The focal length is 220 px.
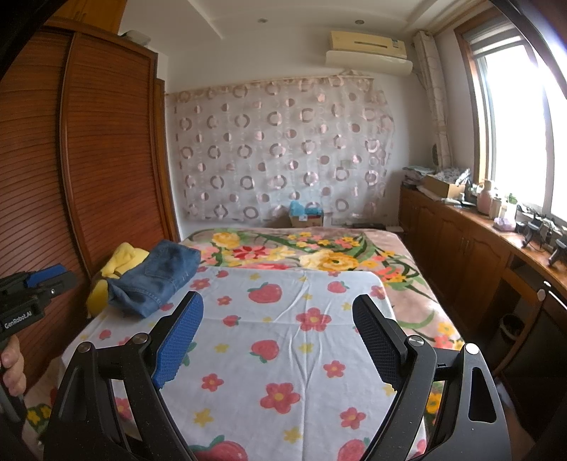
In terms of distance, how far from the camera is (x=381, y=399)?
222 mm

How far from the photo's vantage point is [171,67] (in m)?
1.730

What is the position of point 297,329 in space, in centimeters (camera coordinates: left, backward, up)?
(-3.9, -38.4, -17.8)

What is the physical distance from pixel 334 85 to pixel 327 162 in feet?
2.641

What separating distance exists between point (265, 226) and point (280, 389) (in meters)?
2.069

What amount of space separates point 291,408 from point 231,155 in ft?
7.069

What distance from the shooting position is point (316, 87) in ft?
5.651

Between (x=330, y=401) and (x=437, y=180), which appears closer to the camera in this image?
(x=330, y=401)

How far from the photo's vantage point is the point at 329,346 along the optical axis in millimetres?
336

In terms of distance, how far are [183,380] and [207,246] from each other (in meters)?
1.142

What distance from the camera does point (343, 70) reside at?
162.5cm

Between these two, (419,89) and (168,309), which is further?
(419,89)

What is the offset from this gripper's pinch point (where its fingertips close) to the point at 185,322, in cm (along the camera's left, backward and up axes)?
(4.6, 3.4, -0.7)

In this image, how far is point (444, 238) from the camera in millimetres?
1262

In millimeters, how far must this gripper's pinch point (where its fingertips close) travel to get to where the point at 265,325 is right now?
305

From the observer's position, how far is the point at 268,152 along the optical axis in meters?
2.023

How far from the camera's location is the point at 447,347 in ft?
1.622

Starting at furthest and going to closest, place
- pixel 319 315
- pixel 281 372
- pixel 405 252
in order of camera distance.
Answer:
pixel 405 252
pixel 319 315
pixel 281 372

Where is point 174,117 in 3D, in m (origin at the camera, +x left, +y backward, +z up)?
(1.110, -1.939, 1.276)

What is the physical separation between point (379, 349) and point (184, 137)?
8.046 feet

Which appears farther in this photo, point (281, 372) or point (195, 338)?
point (195, 338)

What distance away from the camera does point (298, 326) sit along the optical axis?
39.2 cm

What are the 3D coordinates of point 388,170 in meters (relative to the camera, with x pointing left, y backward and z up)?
(-1.133, -1.937, 0.650)

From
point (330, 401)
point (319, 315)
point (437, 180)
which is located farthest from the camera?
point (437, 180)

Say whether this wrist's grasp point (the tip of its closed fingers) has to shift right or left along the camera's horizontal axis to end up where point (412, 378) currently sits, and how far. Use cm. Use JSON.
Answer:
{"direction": "right", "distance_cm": 4.5}

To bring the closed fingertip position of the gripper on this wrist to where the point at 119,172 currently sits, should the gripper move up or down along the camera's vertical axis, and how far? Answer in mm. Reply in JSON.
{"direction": "up", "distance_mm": 366}

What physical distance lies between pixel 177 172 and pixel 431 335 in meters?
2.517
